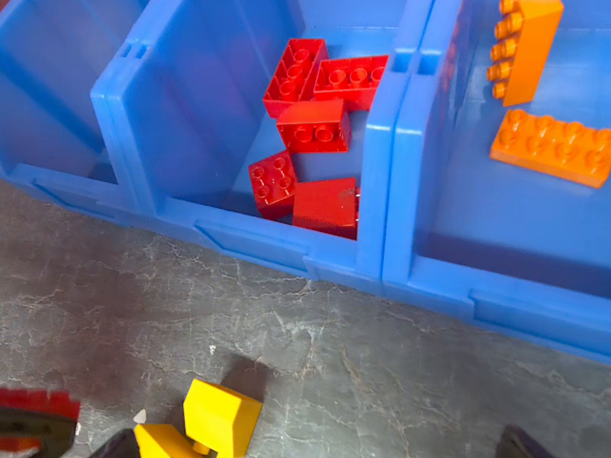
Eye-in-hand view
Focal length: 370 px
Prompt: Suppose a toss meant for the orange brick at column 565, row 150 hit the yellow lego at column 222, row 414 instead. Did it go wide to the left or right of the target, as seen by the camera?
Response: Left.

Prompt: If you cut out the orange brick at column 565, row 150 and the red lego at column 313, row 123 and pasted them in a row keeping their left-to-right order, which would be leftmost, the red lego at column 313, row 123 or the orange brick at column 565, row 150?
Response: The red lego.

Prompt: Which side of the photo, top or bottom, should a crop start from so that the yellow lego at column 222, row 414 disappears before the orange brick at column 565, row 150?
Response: Bottom.

